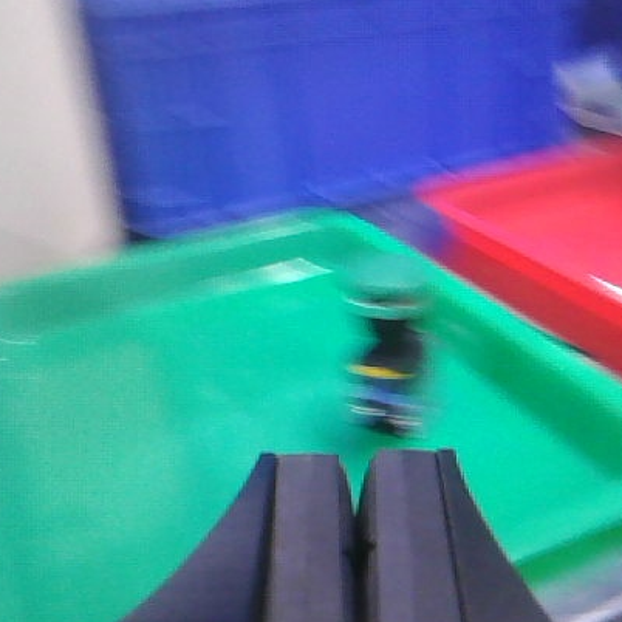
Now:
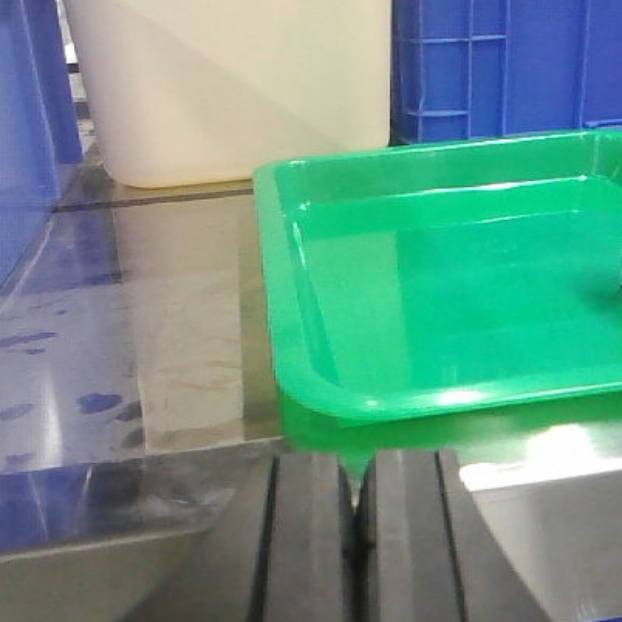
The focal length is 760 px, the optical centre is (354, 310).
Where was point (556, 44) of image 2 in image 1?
[278, 121]
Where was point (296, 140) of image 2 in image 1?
[2, 249]
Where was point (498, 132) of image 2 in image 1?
[226, 209]
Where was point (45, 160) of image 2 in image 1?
out of view
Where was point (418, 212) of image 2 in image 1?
[148, 332]
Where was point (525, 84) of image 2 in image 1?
[253, 162]
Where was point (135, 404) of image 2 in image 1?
out of view
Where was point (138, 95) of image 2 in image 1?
out of view
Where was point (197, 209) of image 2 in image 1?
out of view
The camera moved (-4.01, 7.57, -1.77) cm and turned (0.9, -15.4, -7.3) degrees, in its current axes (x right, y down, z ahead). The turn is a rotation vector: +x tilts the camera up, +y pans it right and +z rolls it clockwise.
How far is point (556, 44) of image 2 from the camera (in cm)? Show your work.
Same point in image 1: (278, 121)
Lens distortion: small
Without the rotation = (278, 121) rotated by (-0.9, 15.4, 7.3) degrees = (507, 136)
Shift in y = 136 - 44 = 92 px
Pixels from centre = 136 - 310 = -174 px
Depth = (focal length * move down - pixels from centre * move ahead) / shift = (760 * 7.57 - (-174) * (-1.77)) / 92 = (5753.2 - 307.98) / 92 = 5445.22 / 92 = 59.2 cm
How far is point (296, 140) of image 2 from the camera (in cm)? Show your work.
Same point in image 1: (2, 249)
Lens distortion: small
Without the rotation = (2, 249) rotated by (-0.9, 15.4, 7.3) degrees = (236, 237)
Shift in y = 237 - 140 = 97 px
Pixels from centre = 237 - 310 = -73 px
Depth = (focal length * move down - pixels from centre * move ahead) / shift = (760 * 7.57 - (-73) * (-1.77)) / 97 = (5753.2 - 129.21) / 97 = 5623.99 / 97 = 58.0 cm
